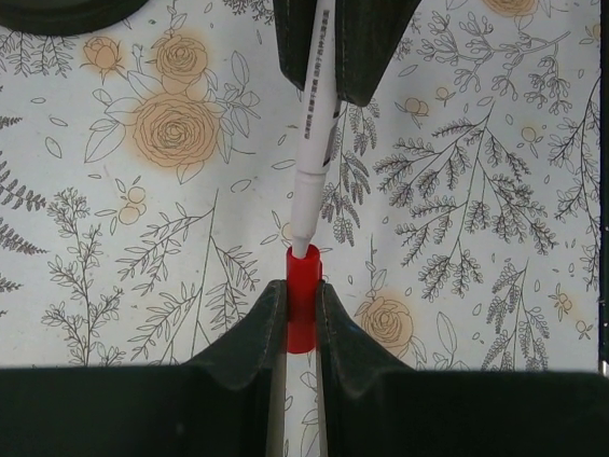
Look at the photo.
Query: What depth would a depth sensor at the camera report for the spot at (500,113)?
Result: Approx. 0.241 metres.
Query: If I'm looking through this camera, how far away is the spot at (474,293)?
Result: Approx. 0.213 metres.
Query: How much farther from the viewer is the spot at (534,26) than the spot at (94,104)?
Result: Approx. 0.050 metres.
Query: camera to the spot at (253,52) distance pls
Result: Approx. 0.229 metres.
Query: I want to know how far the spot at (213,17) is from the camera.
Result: Approx. 0.231 metres.
